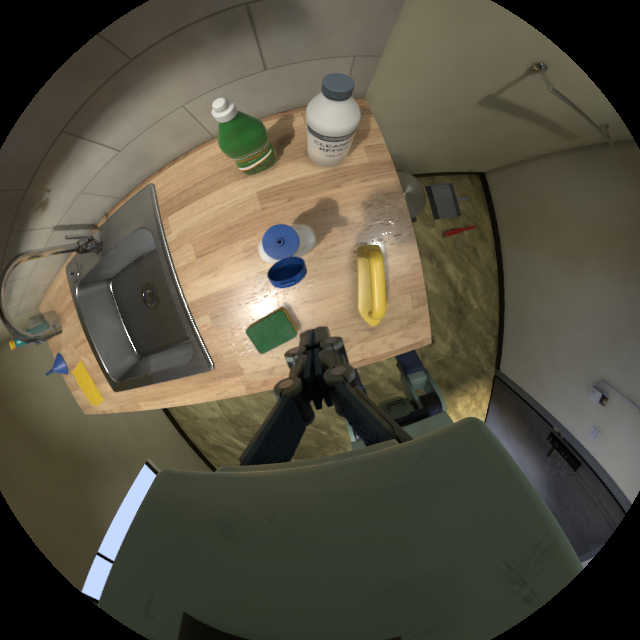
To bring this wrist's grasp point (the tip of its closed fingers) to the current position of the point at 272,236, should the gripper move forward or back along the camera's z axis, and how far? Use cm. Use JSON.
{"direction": "forward", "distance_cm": 4.9}

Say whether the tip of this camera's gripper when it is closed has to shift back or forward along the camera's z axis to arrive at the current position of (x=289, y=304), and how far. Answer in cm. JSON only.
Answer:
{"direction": "forward", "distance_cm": 28.4}

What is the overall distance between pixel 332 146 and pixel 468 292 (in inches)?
62.07

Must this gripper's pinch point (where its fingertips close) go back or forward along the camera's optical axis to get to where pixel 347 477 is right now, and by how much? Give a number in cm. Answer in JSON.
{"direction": "back", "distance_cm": 13.3}

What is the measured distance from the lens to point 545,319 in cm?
92.6

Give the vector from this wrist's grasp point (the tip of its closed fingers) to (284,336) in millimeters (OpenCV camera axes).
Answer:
(-70, 10, 271)

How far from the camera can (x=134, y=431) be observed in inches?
46.05

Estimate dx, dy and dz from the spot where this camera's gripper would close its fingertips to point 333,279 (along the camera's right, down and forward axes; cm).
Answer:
(2.9, -10.6, 27.0)

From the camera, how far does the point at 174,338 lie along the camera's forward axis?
2.130 feet

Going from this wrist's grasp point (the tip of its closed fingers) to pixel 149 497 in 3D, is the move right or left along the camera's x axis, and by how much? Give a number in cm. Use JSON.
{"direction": "left", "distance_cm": 4.5}

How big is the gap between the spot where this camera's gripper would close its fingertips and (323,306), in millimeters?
292

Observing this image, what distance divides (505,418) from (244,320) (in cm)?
247.1

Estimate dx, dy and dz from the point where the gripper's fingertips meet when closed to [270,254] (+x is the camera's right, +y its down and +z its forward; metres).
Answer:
(-0.052, -0.094, 0.055)

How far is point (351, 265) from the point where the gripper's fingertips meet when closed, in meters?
0.302

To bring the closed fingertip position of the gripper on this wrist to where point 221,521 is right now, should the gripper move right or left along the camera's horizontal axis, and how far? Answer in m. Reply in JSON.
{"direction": "left", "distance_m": 0.019}

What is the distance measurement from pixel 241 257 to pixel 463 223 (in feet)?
5.078

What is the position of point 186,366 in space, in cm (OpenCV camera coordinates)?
(-35.0, 12.2, 49.1)

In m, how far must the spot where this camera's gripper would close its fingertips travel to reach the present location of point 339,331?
0.309

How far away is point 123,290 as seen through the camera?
1.919ft

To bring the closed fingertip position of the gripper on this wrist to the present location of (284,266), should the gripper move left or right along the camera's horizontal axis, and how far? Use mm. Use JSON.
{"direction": "left", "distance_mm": 37}
